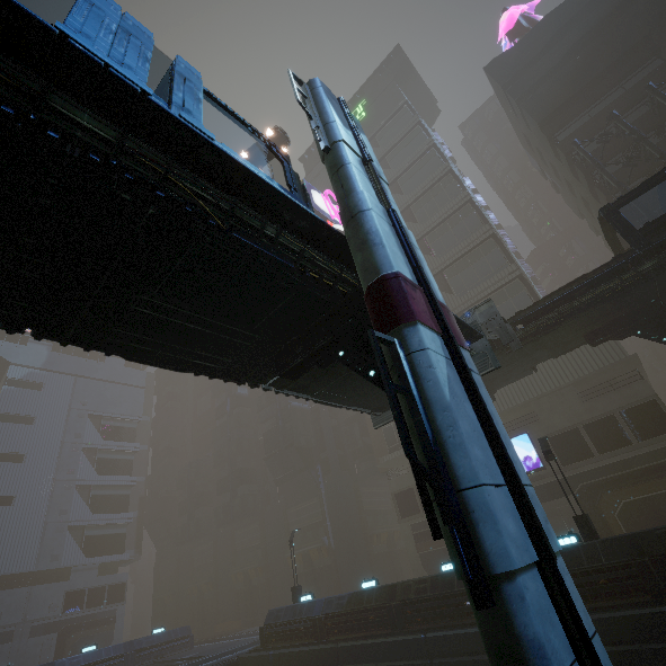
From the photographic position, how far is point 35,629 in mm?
45538

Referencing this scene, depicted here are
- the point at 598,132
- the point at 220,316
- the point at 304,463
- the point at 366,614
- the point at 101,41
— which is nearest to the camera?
the point at 101,41

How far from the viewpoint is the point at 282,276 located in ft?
23.7

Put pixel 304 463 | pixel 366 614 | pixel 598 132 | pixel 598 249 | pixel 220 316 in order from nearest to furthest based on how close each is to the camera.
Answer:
1. pixel 220 316
2. pixel 366 614
3. pixel 598 132
4. pixel 304 463
5. pixel 598 249

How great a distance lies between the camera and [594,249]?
2656 inches

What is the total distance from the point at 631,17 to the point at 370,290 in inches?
1646

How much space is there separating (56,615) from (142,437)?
2876 cm

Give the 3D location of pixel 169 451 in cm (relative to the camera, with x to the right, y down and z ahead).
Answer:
(-3168, 2305, 6969)

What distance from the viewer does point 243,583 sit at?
1833 inches

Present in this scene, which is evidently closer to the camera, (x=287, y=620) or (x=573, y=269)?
(x=287, y=620)

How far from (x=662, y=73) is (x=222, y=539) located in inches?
2797

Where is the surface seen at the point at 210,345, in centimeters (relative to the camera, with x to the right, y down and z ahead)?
(-291, 31, 860)

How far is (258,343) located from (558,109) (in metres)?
37.8

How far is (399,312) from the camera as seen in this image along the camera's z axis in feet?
19.2

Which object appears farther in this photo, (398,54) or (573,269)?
(573,269)

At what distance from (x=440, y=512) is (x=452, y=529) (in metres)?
0.21

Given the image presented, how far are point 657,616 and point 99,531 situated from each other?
68246 millimetres

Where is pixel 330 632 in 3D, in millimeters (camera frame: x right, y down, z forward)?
(-124, 18008, 21096)

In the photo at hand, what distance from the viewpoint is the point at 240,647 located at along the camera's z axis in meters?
27.3

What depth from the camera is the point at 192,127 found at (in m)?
5.52

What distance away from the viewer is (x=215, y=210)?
6.14 meters

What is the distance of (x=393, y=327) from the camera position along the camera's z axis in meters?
5.80

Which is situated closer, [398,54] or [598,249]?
[398,54]
